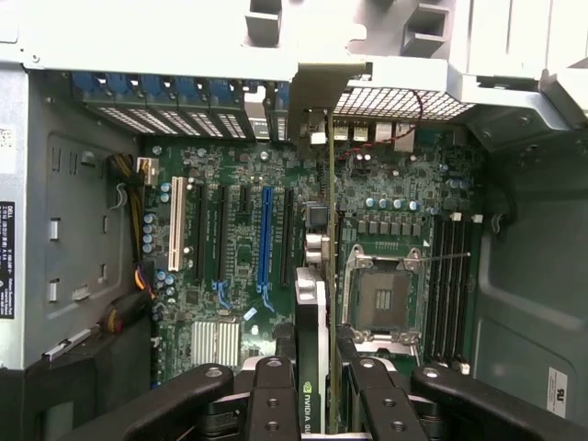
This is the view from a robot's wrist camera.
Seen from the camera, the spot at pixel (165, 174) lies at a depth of 33.7 centimetres.
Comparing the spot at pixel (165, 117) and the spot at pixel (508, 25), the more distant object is the spot at pixel (508, 25).
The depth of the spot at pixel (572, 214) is 23.6 centimetres.
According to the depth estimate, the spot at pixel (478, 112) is 26.5 centimetres from the camera.
